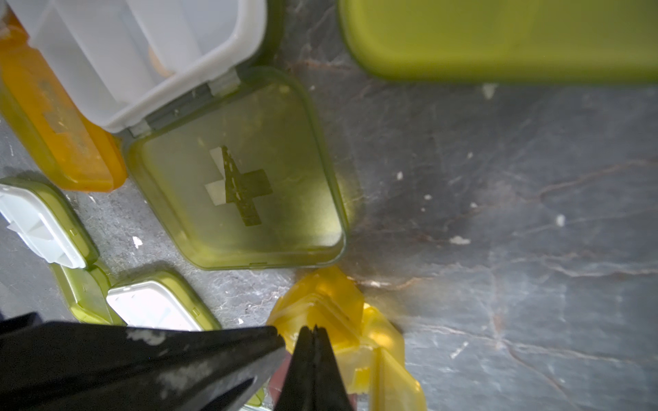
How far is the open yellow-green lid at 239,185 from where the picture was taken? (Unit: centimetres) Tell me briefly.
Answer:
Maybe 11cm.
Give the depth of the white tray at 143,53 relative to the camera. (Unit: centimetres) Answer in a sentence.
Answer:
The depth is 8cm.
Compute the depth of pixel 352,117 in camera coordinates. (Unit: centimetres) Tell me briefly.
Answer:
Close to 8cm.
